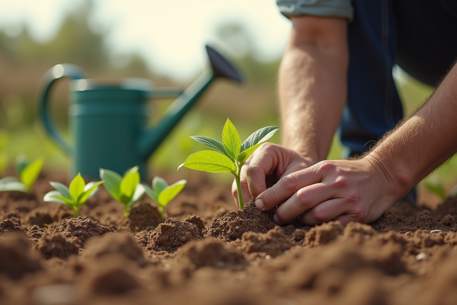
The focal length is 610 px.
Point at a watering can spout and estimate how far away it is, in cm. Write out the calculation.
Pixel: (187, 101)
Edge pixels: (139, 153), (226, 60)
Apparent size = √((226 − 139)² + (153 − 60)²) = 127 px
Real size ≈ 23.2 cm
Distance from the camera = focal length × real size / apparent size = 610 × 23.2 / 127 = 111.4 cm
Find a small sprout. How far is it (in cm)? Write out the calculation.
Pixel: (228, 153)
Edge pixels: (178, 168), (278, 129)
Apparent size = √((278 − 178)² + (168 − 129)²) = 107 px
Real size ≈ 12.3 cm
Distance from the camera = focal length × real size / apparent size = 610 × 12.3 / 107 = 70.1 cm
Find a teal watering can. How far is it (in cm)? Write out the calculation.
Pixel: (119, 117)
Edge pixels: (51, 136), (242, 81)
Apparent size = √((242 − 51)² + (136 − 81)²) = 199 px
Real size ≈ 36.1 cm
Distance from the camera = focal length × real size / apparent size = 610 × 36.1 / 199 = 110.7 cm
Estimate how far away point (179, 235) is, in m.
0.677
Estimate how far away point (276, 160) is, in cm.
74.5
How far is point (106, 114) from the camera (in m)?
1.099
